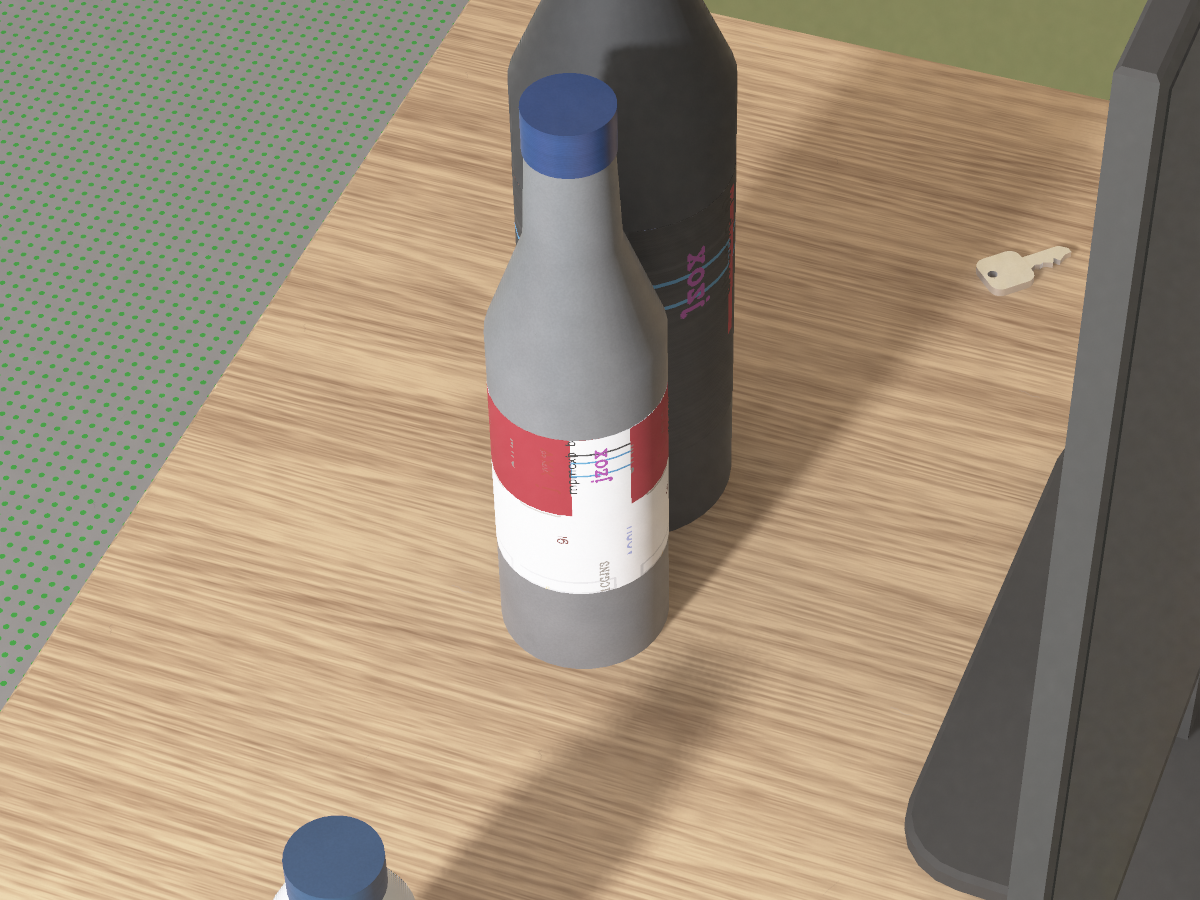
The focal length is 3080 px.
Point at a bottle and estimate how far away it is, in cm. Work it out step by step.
Position in the image: (578, 398)
Edge pixels: (486, 371), (667, 370)
Span in the image = √((667 − 486)² + (371 − 370)²) = 181 px
Actual span ≈ 5.9 cm
Distance = focal length × actual span ÷ span in the image = 3080 × 5.9 ÷ 181 = 100.4 cm
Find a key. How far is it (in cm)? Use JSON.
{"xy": [1016, 269], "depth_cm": 121.5}
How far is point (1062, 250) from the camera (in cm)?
122.3
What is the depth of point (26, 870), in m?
1.026
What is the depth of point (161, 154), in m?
2.393
